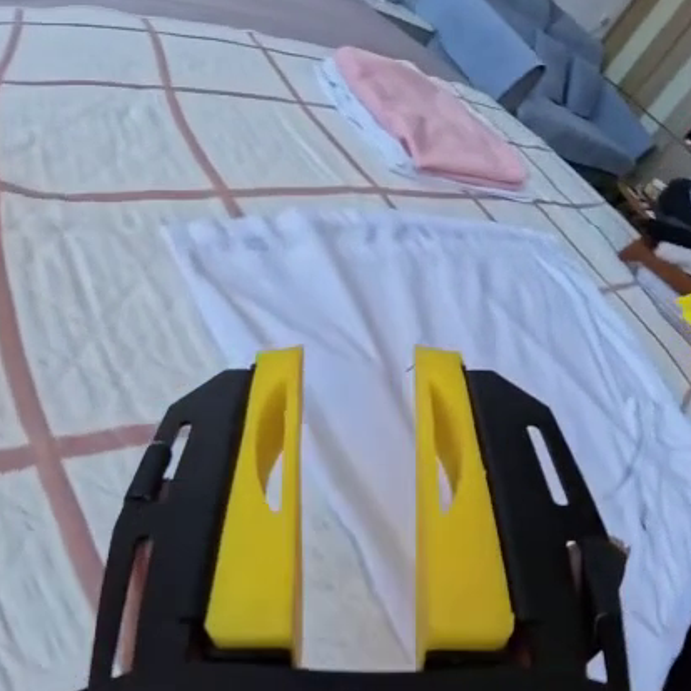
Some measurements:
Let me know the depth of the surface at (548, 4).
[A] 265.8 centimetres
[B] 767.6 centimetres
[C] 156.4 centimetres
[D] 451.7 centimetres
A
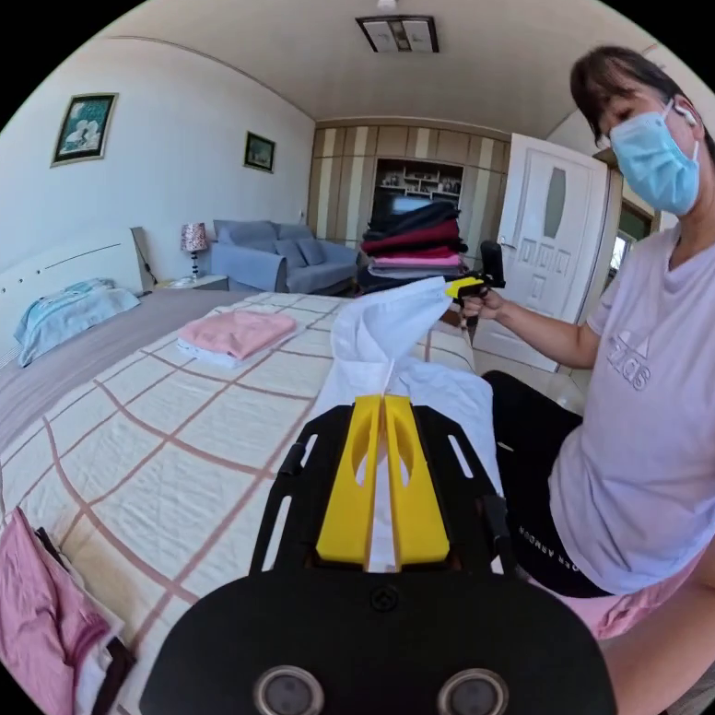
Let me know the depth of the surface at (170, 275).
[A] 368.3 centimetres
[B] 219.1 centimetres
B
